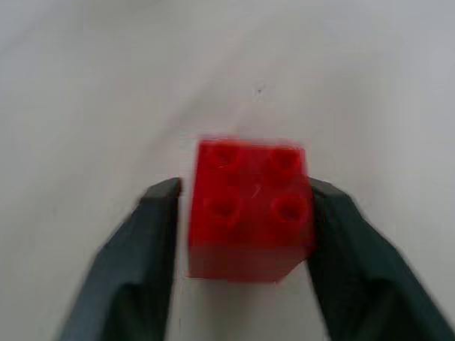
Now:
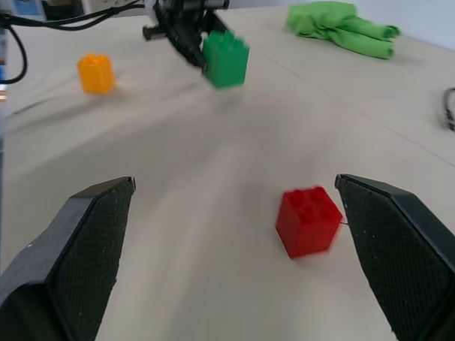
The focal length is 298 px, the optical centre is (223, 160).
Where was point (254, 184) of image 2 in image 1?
[205, 108]
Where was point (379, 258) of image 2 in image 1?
on the gripper
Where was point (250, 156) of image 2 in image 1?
[224, 56]
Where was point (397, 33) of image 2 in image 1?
out of view
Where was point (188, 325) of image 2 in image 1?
out of view
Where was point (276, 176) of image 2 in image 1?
[252, 99]
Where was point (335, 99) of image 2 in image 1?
out of view
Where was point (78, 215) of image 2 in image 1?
on the gripper
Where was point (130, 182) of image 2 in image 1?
on the gripper
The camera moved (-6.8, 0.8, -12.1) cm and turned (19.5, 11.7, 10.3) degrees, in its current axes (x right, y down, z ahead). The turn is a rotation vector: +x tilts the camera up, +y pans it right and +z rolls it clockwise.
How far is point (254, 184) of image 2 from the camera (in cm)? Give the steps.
Same point in image 1: (205, 108)
Lens distortion: small
Without the rotation = (205, 108) rotated by (-19.5, -11.7, -10.3) degrees = (142, 220)
Parallax in x = 142 - 254 = -112 px
Pixels from centre = 142 - 223 = -81 px
Depth = (focal length * move right - pixels from centre * move ahead) / parallax = (298 * (-6.8) - (-81) * (-12.1)) / (-112) = (-2026.4 - 980.1) / (-112) = -3006.5 / (-112) = 26.8 cm
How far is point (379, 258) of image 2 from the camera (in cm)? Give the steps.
Same point in image 1: it moves with the camera, so can't triangulate
Depth by eye ~ 7.7 cm
